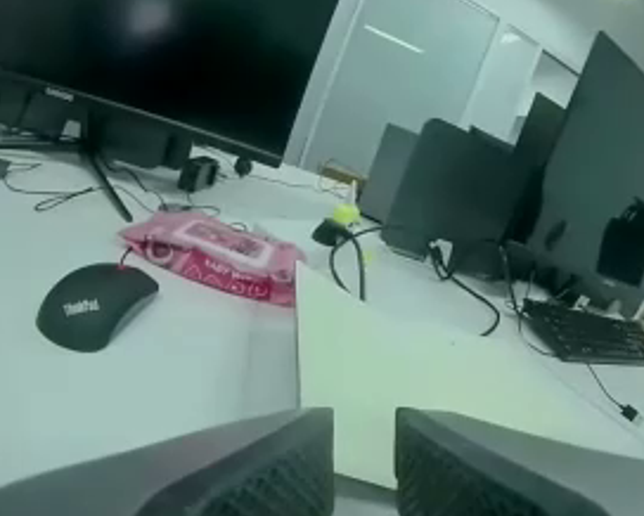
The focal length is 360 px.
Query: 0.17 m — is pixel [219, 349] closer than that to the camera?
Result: nope
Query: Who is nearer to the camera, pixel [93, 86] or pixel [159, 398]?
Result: pixel [159, 398]
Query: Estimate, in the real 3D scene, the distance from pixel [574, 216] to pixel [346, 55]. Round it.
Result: ~2.82 m
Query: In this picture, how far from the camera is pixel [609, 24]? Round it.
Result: ~2.78 m
